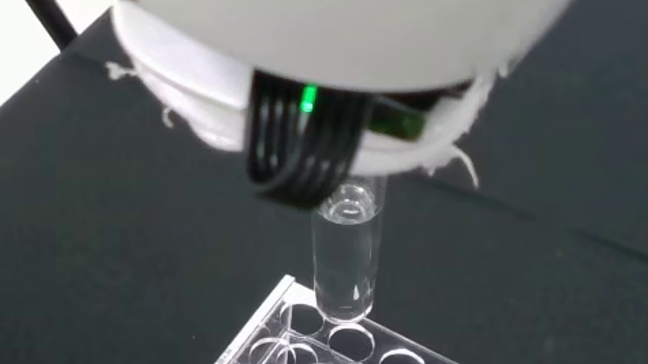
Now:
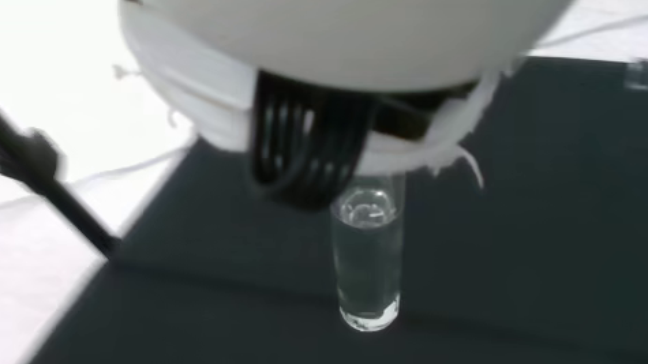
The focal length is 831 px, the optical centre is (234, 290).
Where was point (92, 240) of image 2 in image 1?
[54, 33]
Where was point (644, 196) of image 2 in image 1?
[640, 79]
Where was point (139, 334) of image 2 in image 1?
[89, 134]
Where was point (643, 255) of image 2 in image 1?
[625, 136]
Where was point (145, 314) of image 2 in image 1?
[98, 114]
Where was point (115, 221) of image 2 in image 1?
hidden
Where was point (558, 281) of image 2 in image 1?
[533, 148]
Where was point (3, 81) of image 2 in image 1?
out of view
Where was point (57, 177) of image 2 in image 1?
out of view
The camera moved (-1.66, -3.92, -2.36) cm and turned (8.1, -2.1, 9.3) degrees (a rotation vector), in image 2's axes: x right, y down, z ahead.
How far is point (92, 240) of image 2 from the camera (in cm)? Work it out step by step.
Same point in image 1: (54, 33)
Lens distortion: small
With the camera's turn undone = (54, 33) rotated by (-8.1, 2.1, -9.3) degrees = (62, 187)
Parallax in y = 187 - 240 = -53 px
Pixels from centre = 187 - 290 = -103 px
Depth = (focal length * move down - pixels from centre * move ahead) / parallax = (831 * (-3.92) - (-103) * (-2.36)) / (-53) = (-3257.52 - 243.08) / (-53) = -3500.6 / (-53) = 66.0 cm
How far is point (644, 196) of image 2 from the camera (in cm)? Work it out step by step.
Same point in image 1: (640, 79)
Lens distortion: small
With the camera's turn undone = (640, 79) rotated by (-8.1, 2.1, -9.3) degrees = (635, 134)
Parallax in y = 134 - 196 = -62 px
Pixels from centre = 134 - 290 = -156 px
Depth = (focal length * move down - pixels from centre * move ahead) / parallax = (831 * (-3.92) - (-156) * (-2.36)) / (-62) = (-3257.52 - 368.16) / (-62) = -3625.68 / (-62) = 58.5 cm
